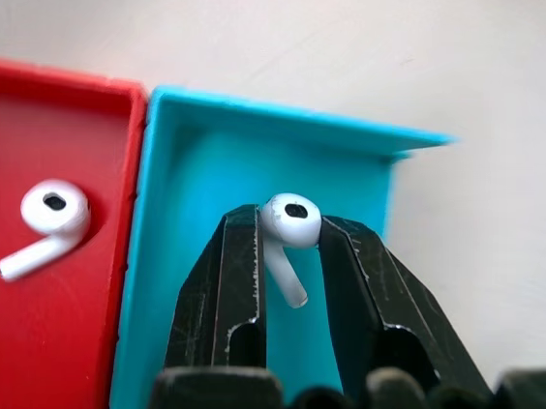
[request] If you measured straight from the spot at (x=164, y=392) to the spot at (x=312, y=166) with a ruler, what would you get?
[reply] Around 8.0cm
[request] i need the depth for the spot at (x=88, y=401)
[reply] Around 10.5cm
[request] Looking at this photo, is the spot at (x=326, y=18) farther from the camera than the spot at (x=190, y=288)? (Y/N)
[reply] Y
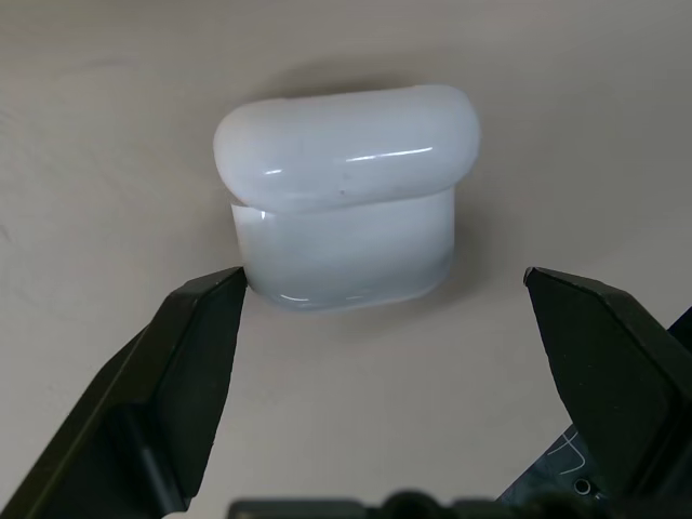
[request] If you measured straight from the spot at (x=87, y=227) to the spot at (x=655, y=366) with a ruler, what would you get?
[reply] Around 11.2cm
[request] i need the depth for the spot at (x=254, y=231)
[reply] Around 9.0cm
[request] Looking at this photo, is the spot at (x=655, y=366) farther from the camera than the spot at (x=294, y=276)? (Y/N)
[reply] N
